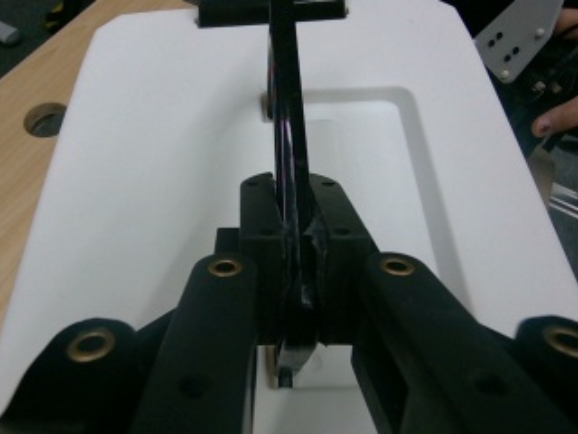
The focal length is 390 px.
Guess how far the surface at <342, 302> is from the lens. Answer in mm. It's about 87 millimeters away.
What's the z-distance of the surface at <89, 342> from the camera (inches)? It's about 2.3 inches away.
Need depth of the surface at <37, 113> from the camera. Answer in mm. Roughly 405 millimeters from the viewpoint.
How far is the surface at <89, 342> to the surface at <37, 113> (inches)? The distance is about 17.4 inches.
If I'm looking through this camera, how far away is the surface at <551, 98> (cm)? Estimated at 33.8 centimeters.
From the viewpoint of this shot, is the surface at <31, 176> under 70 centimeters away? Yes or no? yes
